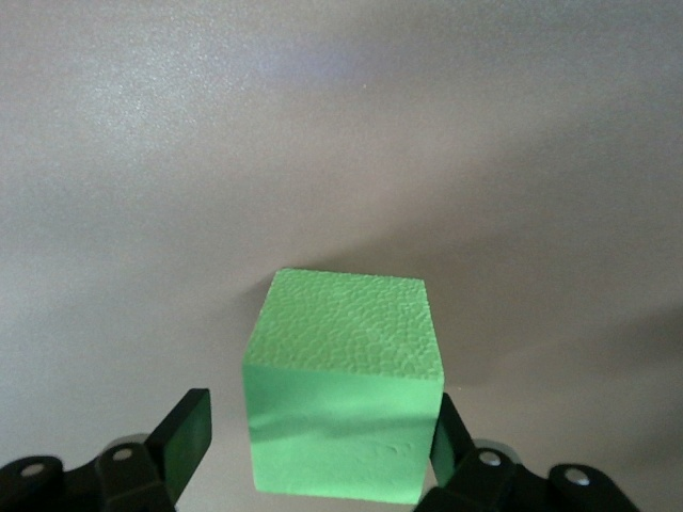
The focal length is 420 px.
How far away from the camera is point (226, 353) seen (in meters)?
0.196

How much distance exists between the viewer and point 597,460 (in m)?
0.215

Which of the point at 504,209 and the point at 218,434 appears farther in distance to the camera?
the point at 218,434

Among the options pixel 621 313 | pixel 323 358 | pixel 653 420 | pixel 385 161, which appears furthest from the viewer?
pixel 653 420

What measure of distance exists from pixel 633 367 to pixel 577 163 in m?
0.104

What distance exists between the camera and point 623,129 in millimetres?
143

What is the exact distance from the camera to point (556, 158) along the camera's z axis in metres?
0.149

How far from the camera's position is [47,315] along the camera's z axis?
0.629 ft

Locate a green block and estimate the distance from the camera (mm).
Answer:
(342, 396), 127 mm

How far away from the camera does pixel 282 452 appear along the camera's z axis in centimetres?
13.9

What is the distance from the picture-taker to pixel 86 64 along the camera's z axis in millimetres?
143

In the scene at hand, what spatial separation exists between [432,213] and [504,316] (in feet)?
0.191

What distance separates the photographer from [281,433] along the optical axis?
0.136 meters

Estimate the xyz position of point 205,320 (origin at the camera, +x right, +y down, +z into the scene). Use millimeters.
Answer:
(-64, 27, 188)

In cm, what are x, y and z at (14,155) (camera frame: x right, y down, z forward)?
(-12.8, -4.1, 15.9)

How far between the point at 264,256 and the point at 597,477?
0.131 m

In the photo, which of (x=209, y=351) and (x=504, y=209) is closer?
(x=504, y=209)

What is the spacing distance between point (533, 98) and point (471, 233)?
5.2 centimetres
